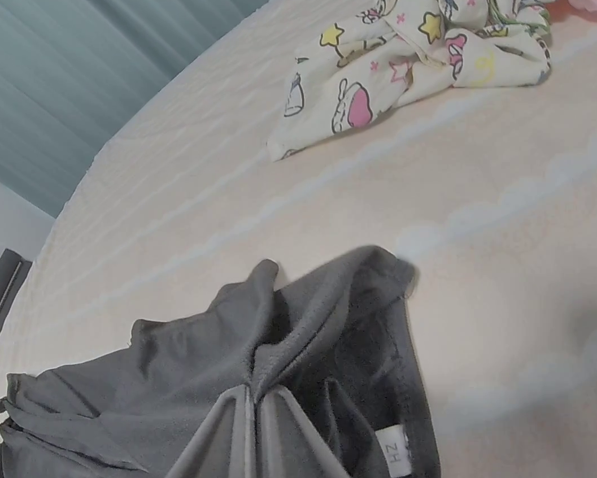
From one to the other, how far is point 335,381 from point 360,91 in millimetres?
182

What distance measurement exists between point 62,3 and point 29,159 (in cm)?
116.7

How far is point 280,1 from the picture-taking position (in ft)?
2.342

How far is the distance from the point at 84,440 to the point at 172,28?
1.561m

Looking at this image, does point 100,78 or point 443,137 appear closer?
point 443,137

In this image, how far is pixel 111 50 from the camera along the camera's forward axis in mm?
1131

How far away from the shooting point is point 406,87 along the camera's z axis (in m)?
0.194

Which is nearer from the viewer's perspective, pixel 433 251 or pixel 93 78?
pixel 433 251

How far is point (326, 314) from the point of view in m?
0.120

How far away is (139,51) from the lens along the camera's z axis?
45.97 inches

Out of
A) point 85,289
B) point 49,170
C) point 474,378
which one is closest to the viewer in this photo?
point 474,378

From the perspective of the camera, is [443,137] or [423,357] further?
[443,137]

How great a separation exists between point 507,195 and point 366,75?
121mm

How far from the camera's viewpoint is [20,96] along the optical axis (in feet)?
3.809

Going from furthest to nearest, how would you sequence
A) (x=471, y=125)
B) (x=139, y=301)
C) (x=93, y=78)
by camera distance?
(x=93, y=78), (x=139, y=301), (x=471, y=125)

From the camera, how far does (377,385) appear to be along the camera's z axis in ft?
0.372

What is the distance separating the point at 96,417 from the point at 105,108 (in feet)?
5.790

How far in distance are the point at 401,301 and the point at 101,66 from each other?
1.776 m

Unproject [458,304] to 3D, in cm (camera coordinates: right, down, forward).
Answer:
(7.0, 2.8, 12.0)

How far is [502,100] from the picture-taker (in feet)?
0.511

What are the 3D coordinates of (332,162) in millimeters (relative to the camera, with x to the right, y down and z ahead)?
(25, -54, 208)

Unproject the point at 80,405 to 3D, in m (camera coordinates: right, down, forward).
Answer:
(-0.195, 0.157, 0.200)

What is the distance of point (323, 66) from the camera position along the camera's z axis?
0.211 meters
